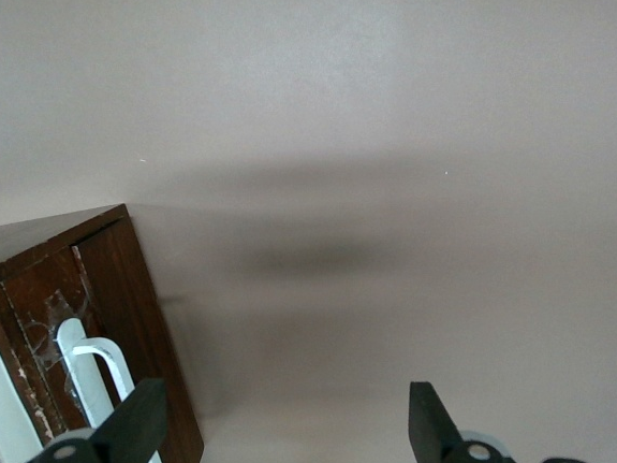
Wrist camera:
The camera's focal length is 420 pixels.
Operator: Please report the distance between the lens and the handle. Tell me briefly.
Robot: Somewhere near 33.7 cm.
